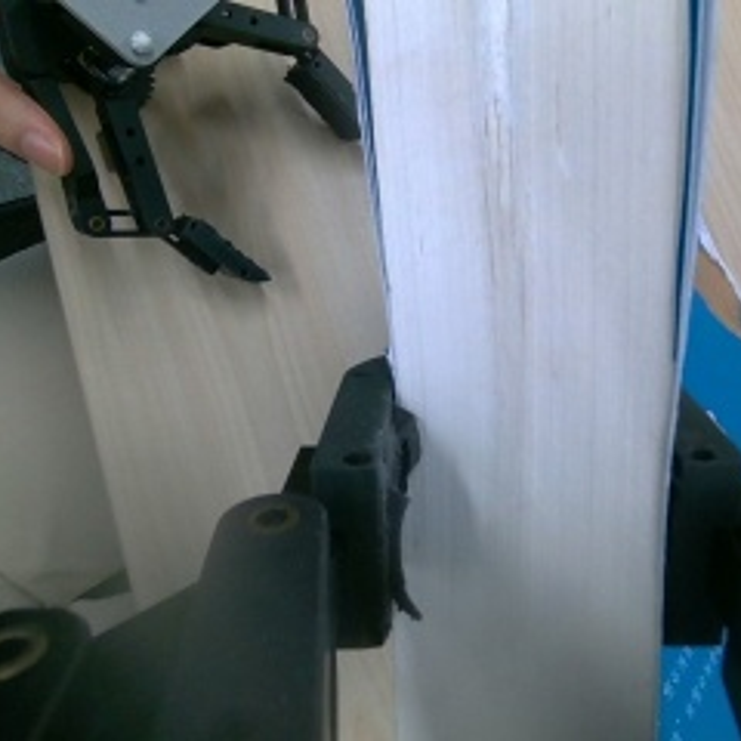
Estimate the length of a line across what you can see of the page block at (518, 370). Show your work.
Physical span ≈ 3.5 cm
Edges: (396, 370), (680, 370)
Span in pixels = 680 - 396 = 284 px
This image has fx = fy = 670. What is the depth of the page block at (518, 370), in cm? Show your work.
Distance = focal length * physical span / span in pixels = 670 * 3.5 / 284 = 8.3 cm
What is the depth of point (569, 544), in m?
0.084
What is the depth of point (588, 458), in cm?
8.2
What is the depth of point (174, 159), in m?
0.305
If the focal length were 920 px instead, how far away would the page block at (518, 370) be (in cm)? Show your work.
Distance = focal length * physical span / span in pixels = 920 * 3.5 / 284 = 11.3 cm
